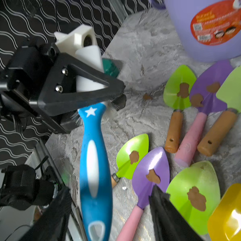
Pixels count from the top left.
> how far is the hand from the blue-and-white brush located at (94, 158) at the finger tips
0.029 m.
